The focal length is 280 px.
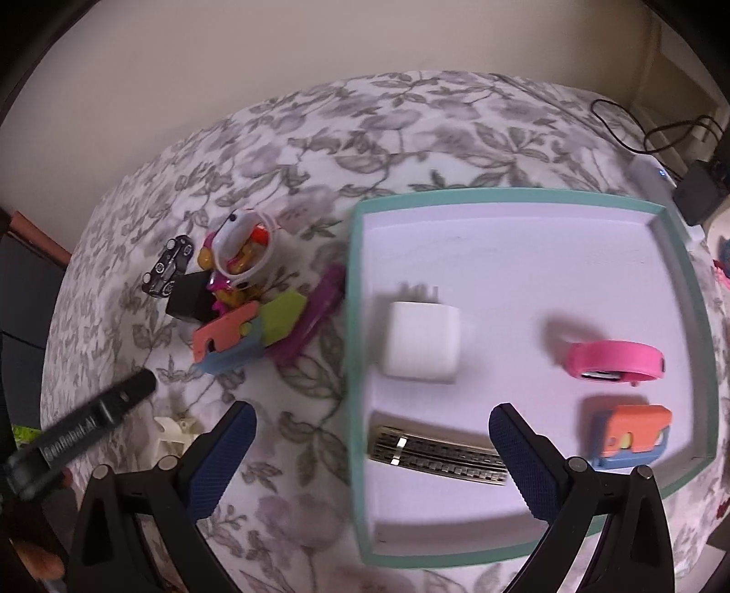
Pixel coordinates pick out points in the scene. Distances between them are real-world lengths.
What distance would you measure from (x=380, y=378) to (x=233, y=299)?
0.121m

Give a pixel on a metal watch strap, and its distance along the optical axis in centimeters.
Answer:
[437, 454], 13.7 centimeters

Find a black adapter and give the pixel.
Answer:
(698,195)

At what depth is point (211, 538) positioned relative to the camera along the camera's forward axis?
0.154m

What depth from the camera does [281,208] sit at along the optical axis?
0.237 metres

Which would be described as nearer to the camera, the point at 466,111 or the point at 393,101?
the point at 466,111

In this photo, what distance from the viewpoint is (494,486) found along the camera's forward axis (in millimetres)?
136

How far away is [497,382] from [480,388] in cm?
1.1

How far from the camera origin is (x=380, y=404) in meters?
0.167

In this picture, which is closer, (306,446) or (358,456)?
(358,456)

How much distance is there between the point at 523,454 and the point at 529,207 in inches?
7.02

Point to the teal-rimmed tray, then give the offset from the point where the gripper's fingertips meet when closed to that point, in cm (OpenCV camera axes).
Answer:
(356,319), offset (-0.9, -3.8, 3.2)

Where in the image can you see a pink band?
(615, 360)

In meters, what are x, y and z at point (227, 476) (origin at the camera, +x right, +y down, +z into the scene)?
(-0.049, 0.053, 0.077)

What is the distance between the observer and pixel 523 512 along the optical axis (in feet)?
0.413

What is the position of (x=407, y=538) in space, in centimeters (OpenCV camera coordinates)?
(2.3, 13.6, 13.6)

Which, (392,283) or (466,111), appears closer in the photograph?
(392,283)

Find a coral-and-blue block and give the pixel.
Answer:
(631, 438)

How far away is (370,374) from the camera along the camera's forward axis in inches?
6.88

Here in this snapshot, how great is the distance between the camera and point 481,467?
0.131 meters

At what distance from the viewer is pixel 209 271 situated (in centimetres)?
19.8

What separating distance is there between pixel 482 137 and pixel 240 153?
11.65 inches

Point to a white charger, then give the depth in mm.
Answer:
[421,342], 146 mm
